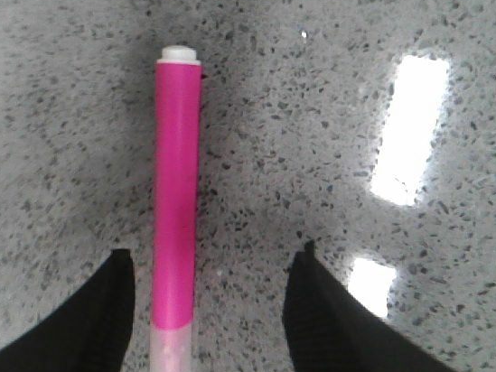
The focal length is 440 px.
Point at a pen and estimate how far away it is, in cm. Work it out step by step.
Location: (176, 192)
Opposite edges: (155, 218), (196, 219)
Apparent size = √((196 − 155)² + (219 − 218)²) = 41 px
True size ≈ 1.5 cm
Distance = focal length × true size / apparent size = 440 × 1.5 / 41 = 16.1 cm
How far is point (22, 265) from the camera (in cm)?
18.8
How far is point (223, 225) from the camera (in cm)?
17.0
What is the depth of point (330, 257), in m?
0.163
